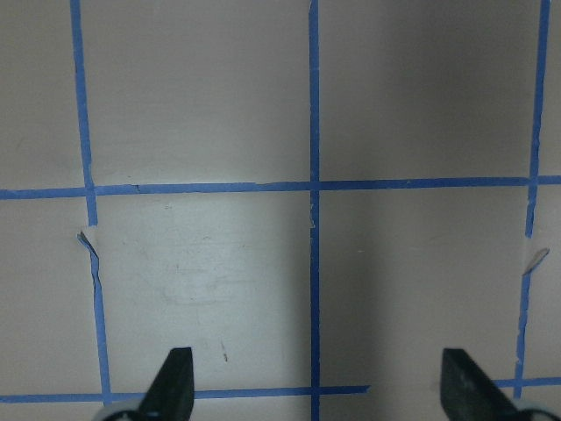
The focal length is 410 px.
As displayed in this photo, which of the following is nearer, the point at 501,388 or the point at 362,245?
the point at 362,245

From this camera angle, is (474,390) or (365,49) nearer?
(474,390)

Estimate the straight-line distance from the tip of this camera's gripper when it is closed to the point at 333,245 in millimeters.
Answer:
297

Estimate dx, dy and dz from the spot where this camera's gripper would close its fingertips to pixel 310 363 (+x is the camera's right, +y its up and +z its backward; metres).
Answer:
(0.020, -0.118, -0.312)

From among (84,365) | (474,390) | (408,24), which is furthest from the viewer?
(84,365)

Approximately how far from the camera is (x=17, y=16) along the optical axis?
0.409 metres

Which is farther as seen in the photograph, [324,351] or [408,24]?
[324,351]

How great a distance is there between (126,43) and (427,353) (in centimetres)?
47.5

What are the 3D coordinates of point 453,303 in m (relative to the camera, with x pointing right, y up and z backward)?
(0.196, -0.105, -0.467)

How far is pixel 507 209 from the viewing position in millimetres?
453

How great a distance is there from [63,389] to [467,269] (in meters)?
0.484

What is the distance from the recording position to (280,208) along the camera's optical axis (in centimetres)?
44.5

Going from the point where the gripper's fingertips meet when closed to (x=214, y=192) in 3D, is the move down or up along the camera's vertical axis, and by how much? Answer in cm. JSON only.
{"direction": "up", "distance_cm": 7.9}

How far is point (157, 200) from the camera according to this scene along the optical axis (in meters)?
0.440

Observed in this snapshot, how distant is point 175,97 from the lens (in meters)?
0.425

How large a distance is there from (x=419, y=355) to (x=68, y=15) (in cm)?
53.0

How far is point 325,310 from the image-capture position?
0.464 meters

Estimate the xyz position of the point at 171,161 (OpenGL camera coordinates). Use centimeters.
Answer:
(-11.9, 5.4, -43.5)

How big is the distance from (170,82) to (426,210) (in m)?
0.308

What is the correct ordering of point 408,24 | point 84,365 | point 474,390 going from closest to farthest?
point 474,390 → point 408,24 → point 84,365

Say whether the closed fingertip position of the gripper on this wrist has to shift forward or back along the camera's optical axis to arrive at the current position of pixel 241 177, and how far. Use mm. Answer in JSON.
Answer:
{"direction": "forward", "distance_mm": 279}

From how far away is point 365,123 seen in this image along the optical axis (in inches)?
17.13

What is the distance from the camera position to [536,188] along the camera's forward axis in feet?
1.478

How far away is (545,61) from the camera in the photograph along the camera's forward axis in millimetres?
431

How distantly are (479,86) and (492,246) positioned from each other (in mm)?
177

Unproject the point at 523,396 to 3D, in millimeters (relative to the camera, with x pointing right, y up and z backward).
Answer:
(290, -222, -487)

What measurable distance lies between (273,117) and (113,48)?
177 millimetres
